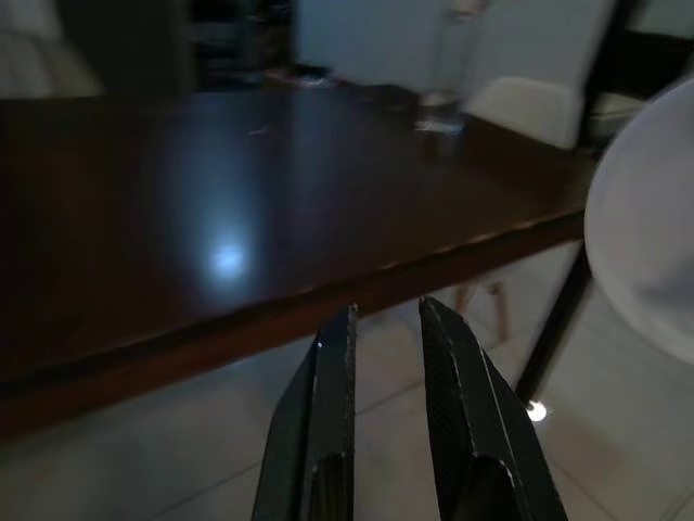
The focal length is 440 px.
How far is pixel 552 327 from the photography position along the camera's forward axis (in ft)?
2.81

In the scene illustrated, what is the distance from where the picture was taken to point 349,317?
0.325 ft

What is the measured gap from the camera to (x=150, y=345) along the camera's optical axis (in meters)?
0.30

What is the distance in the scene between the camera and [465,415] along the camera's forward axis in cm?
7.2

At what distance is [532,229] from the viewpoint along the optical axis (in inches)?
19.85

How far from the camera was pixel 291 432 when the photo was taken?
74 mm

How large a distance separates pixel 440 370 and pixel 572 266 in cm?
83.3

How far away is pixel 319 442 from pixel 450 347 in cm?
3.2

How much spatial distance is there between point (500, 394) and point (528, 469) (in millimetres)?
14

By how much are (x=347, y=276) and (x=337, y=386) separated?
299 mm

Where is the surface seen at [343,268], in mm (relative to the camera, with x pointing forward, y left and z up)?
(382, 7, -8)

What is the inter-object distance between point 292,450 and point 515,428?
35mm

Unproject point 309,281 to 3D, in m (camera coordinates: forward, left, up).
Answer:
(0.362, 0.034, -0.018)

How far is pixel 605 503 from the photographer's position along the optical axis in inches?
34.88

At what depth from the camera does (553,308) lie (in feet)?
2.80

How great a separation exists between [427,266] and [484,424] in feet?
1.19

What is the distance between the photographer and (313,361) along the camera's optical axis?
0.09 m

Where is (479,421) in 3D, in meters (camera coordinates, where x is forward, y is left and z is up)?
(0.070, -0.021, -0.026)
